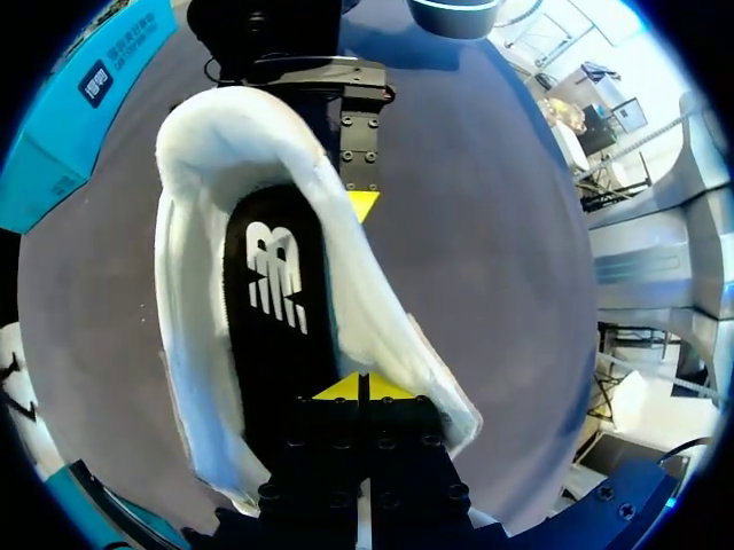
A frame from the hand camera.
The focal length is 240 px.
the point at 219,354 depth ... 4.2 in
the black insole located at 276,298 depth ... 4.5 in
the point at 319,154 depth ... 2.6 in
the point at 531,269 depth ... 8.1 in
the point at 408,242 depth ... 7.0 in
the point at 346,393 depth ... 3.6 in
